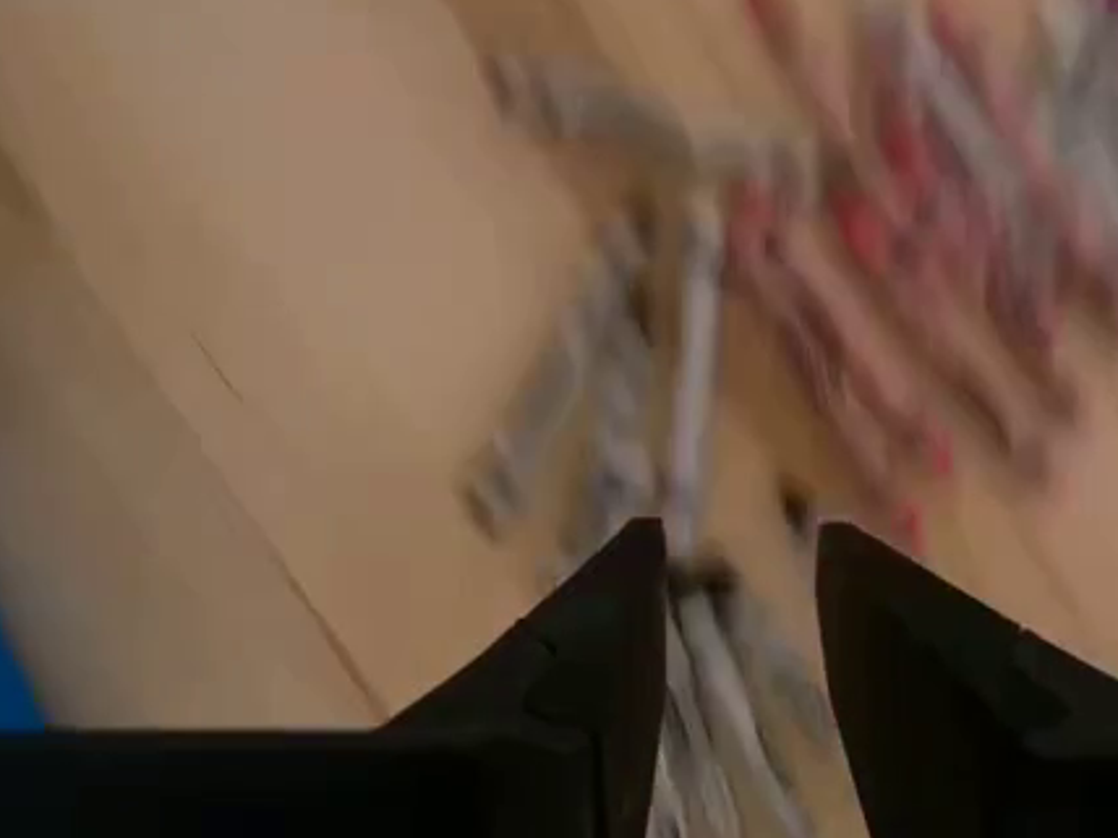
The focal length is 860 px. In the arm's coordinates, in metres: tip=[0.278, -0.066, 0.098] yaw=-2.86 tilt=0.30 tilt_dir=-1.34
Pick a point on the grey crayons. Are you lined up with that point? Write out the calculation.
Grey crayons: at (638, 426)
Spot straight below the gripper: (698, 450)
Offset right in the picture ≈ -0.016 m
Offset up in the picture ≈ 0.007 m
Picture right, in the arm's axes = (cos(yaw), sin(yaw)) = (cos(-2.86), sin(-2.86)) = (-0.961, -0.278)
Picture up, in the arm's axes = (-sin(yaw), cos(yaw)) = (0.278, -0.961)
Move = offset right × picture right + offset up × picture up = -0.016 × (-0.961, -0.278) + 0.007 × (0.278, -0.961) = (0.017, -0.002) m
Target = tip + move = (0.278, -0.066) + (0.017, -0.002) = (0.295, -0.068) m
Length of the move = √(0.017² + (-0.002)²) = 0.017 m
Lined up (within 0.02 m)? 0.017 < 0.02, so yes
